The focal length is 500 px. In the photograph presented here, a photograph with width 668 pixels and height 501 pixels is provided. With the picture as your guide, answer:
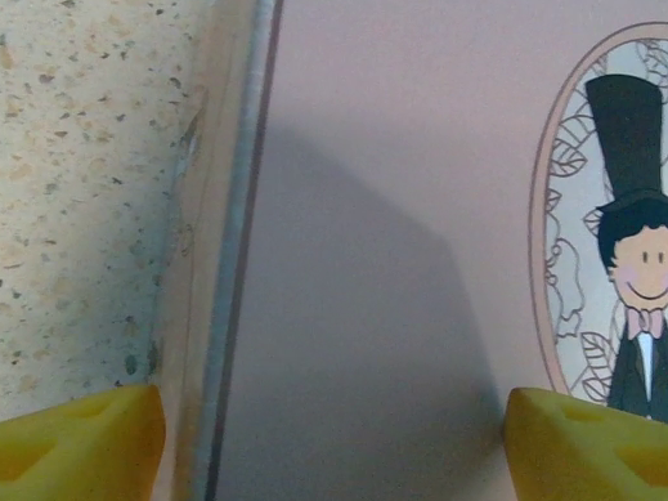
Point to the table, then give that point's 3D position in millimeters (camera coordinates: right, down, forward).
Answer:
(30, 115), at (-85, -38, 135)

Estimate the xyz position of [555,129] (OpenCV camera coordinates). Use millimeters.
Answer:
(49, -27, 110)

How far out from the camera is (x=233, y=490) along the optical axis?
0.245 ft

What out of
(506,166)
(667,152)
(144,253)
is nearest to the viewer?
(506,166)

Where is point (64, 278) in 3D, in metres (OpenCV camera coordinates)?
(-0.075, 0.008, 0.138)

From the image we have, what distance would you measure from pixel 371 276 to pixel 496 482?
4.8 cm

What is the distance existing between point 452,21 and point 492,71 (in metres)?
0.013

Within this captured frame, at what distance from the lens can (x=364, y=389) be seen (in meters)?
0.084

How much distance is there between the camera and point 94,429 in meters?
0.073

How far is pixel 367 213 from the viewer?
0.086 metres

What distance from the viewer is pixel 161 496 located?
0.270 ft

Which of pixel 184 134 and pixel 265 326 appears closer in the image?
pixel 265 326

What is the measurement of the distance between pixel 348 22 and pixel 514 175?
0.046m

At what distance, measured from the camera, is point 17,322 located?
13.3cm

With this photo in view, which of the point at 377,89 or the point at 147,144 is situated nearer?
the point at 377,89

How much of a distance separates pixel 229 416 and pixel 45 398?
8.9cm

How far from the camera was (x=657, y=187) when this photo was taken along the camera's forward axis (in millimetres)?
125

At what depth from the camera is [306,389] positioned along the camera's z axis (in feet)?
0.260

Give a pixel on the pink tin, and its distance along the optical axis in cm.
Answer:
[429,244], 9.2 cm
